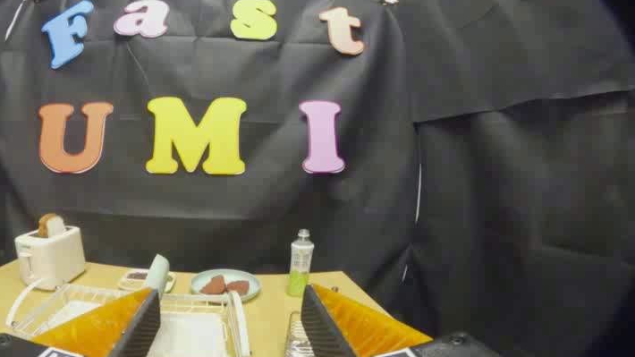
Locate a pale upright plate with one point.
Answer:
[158,275]

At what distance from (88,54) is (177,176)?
2.226 ft

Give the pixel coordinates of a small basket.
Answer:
(300, 341)

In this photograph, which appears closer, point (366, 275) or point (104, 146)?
point (104, 146)

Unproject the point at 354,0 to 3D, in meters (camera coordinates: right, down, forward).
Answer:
(0.263, -0.985, 1.157)

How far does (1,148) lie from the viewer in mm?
571

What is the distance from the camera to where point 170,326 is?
0.469 metres

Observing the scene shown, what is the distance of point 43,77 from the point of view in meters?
0.654

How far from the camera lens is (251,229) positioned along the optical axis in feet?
3.261

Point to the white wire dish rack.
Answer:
(191, 336)

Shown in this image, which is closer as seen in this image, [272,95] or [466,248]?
[466,248]

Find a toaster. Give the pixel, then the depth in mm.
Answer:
(49, 256), 448 mm

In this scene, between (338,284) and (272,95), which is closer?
(338,284)

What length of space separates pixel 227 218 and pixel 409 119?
884 mm

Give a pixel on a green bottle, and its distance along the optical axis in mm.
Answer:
(300,263), 738 mm

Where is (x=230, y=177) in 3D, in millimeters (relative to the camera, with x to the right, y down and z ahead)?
(-302, -4, 974)

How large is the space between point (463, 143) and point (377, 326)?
1030 mm

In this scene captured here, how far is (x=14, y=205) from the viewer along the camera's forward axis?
619 mm

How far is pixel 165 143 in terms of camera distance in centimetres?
88.9

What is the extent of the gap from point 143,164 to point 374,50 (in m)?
1.097

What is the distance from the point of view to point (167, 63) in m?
0.868

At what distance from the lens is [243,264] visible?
38.62 inches
